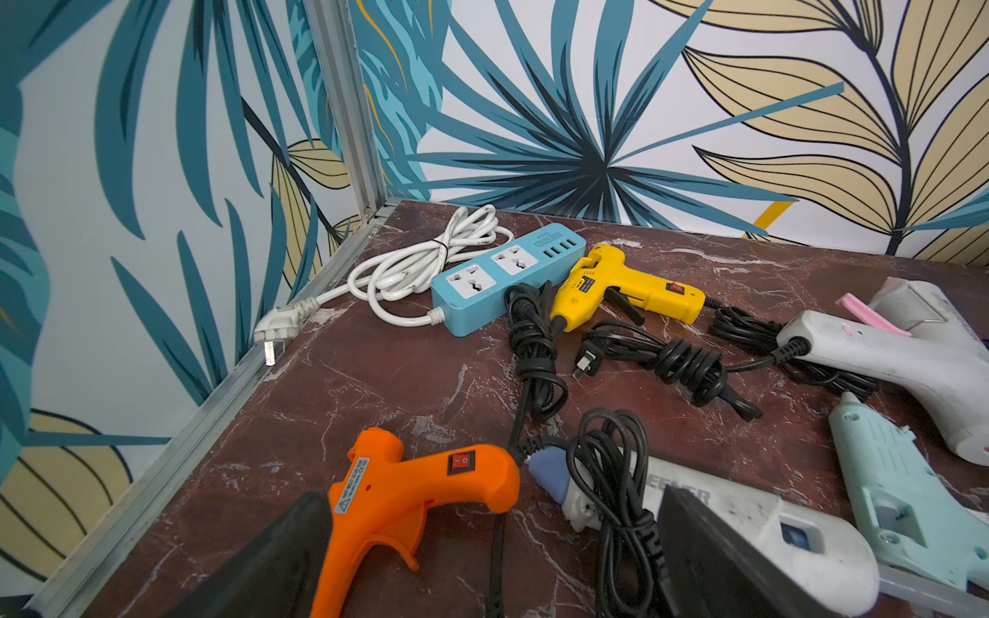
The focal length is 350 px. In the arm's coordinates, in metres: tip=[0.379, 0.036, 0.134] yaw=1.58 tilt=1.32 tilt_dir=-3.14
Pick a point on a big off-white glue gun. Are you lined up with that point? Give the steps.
Big off-white glue gun: at (901, 359)
Spot straight below the gripper: (483, 600)
Error right in the image ≈ 0.283 m
Error up in the image ≈ 0.118 m
Image right, in the arm's axes = (cos(yaw), sin(yaw)) = (cos(1.58), sin(1.58)) = (-0.009, 1.000)
Image up, in the arm's axes = (-sin(yaw), cos(yaw)) = (-1.000, -0.009)
Move = error right * image right + error up * image up = 0.283 * (-0.009, 1.000) + 0.118 * (-1.000, -0.009) = (-0.121, 0.282) m
Target = tip + move = (0.379, 0.036) + (-0.121, 0.282) = (0.258, 0.318) m
Distance to move = sqrt((-0.121)^2 + 0.282^2) = 0.307 m
Lined up (within 0.02 m)? 0.307 >= 0.02, so no
